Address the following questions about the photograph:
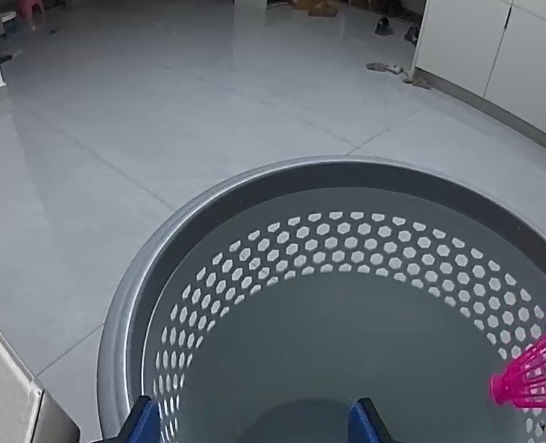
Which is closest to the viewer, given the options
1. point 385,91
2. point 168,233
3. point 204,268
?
point 168,233

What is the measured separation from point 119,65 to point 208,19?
97.5cm

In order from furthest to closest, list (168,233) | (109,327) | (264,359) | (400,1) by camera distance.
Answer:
1. (400,1)
2. (264,359)
3. (168,233)
4. (109,327)

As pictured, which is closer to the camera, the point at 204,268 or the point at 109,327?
the point at 109,327

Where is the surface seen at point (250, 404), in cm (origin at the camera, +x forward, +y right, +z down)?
(28.2, -1.6, 12.8)

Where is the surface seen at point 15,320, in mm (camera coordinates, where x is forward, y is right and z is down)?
(947, -669, 233)

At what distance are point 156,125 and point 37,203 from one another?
0.578 meters

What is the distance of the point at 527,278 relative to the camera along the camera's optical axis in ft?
0.757

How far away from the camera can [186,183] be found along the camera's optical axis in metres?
1.386

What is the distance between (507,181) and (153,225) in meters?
1.375

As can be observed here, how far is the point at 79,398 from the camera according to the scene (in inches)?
32.06

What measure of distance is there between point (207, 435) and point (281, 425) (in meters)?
0.076

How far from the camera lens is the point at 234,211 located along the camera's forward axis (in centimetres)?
23.3

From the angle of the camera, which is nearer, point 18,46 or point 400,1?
point 18,46

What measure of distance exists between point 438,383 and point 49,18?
160.05 inches

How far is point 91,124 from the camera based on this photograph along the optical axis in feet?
5.459

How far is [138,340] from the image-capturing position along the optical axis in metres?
0.161

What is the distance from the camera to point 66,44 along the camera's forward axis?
99.14 inches

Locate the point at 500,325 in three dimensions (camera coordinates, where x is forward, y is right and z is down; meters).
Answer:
(0.253, 0.154, 0.064)

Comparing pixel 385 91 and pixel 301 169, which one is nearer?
pixel 301 169

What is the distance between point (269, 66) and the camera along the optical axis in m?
2.176

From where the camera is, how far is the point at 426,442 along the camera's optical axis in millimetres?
272

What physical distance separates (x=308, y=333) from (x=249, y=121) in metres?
1.503
